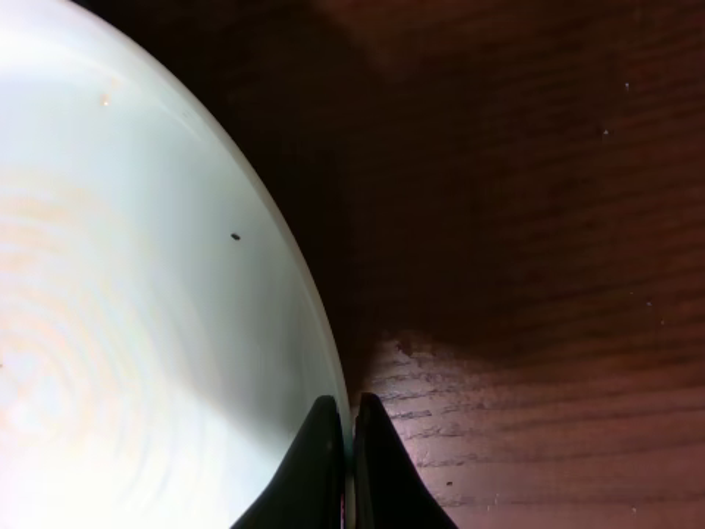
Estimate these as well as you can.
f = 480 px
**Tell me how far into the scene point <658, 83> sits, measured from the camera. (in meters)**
approx. 0.107 meters

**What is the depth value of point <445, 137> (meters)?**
approx. 0.114 meters

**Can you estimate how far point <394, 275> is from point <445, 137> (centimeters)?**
approx. 3.6 centimeters

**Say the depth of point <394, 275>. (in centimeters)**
approx. 12.1 centimeters

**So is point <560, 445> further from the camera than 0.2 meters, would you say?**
no

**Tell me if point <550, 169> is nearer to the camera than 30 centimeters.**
yes

